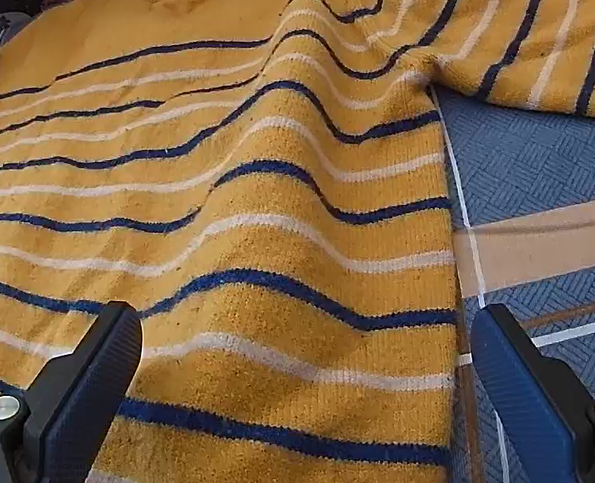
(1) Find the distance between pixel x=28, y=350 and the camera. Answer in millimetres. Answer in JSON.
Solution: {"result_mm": 170}
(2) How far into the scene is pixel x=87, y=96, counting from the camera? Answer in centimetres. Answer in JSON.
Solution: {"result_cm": 26.9}
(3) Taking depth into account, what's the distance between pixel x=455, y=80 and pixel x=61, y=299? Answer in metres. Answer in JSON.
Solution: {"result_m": 0.183}
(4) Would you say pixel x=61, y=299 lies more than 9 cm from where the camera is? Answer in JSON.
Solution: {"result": true}
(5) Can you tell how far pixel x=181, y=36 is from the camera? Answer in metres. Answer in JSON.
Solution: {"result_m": 0.270}
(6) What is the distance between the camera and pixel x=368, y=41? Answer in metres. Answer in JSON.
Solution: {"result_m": 0.209}
